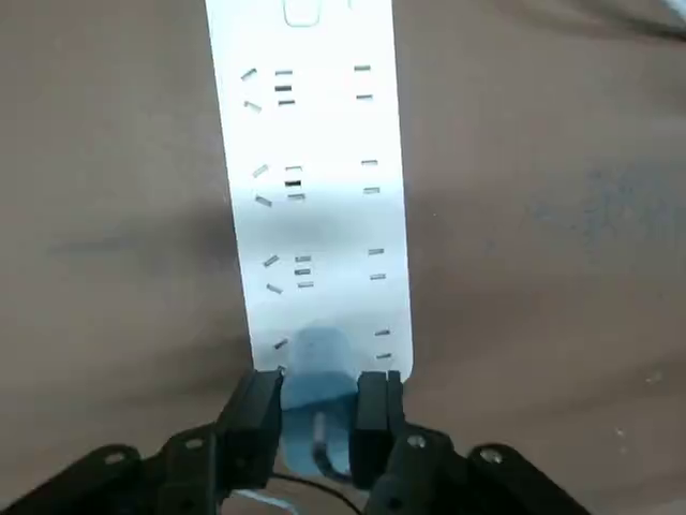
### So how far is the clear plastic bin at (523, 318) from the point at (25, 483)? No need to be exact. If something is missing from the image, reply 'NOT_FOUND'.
NOT_FOUND

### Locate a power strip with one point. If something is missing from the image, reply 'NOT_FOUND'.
(312, 182)

